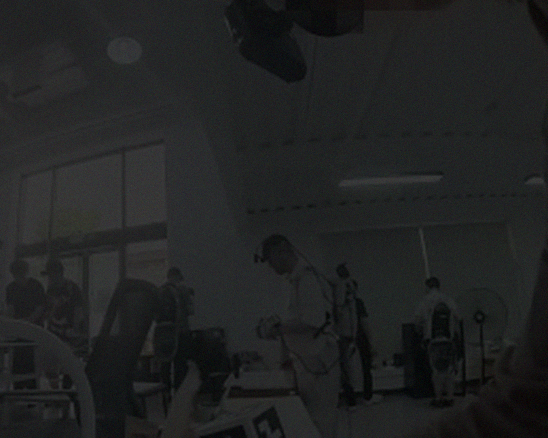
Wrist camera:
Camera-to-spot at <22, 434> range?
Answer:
The spot at <22, 434> is at a depth of 0.74 meters.
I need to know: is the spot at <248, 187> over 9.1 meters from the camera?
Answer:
no
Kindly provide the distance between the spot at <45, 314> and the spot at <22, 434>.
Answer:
A string stretched from the spot at <45, 314> to the spot at <22, 434> would measure 2.49 meters.
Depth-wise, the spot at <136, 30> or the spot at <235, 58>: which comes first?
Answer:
Out of the spot at <136, 30> and the spot at <235, 58>, closest to the camera is the spot at <235, 58>.
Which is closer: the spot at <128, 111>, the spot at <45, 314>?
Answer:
Of the spot at <128, 111> and the spot at <45, 314>, the camera is closer to the spot at <45, 314>.
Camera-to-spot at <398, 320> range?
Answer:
From the viewpoint of this photo, the spot at <398, 320> is 4.92 meters away.
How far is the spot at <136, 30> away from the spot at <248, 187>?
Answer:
The Euclidean distance from the spot at <136, 30> to the spot at <248, 187> measures 3.03 meters.
